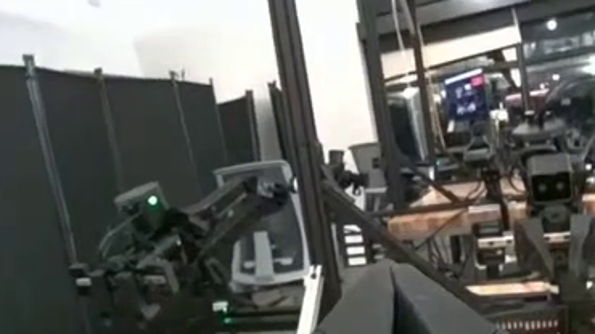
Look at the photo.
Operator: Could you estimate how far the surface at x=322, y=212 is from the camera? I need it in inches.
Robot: 31.9
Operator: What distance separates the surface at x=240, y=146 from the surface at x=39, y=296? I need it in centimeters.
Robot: 167.3
